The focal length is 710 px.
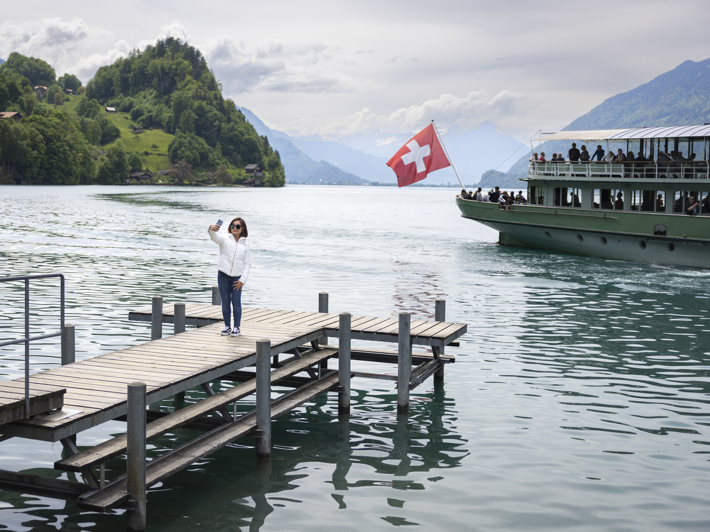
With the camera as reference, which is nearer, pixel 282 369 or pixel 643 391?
pixel 282 369

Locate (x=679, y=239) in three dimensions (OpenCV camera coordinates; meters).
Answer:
(16.97, -1.38, 37.36)

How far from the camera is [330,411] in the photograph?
1334 centimetres

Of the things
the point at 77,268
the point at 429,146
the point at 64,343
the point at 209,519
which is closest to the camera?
the point at 209,519

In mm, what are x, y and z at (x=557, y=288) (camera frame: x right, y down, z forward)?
(8723, 978, 30598)

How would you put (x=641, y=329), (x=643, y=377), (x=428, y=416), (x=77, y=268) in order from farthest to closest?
1. (x=77, y=268)
2. (x=641, y=329)
3. (x=643, y=377)
4. (x=428, y=416)

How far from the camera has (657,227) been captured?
3838 centimetres

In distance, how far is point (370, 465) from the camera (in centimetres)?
1067

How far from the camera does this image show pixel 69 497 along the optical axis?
26.1 feet

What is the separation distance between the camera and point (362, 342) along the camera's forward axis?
59.8 ft

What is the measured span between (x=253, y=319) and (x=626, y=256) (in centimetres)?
3169

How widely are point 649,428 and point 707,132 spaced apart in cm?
3139

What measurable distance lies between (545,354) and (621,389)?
3.23 meters

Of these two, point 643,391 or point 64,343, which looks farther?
point 643,391

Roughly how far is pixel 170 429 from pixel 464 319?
15.2 m

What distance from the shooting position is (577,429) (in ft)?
40.7

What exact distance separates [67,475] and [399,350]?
5.82 m

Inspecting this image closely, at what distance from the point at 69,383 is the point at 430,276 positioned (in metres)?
27.2

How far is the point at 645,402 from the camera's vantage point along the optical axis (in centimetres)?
1399

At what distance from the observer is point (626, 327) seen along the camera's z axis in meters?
21.9

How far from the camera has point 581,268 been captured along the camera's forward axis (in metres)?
37.6

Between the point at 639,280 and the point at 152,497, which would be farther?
the point at 639,280

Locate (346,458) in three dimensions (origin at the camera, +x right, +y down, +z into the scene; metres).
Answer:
(-0.14, 2.98, 10.90)
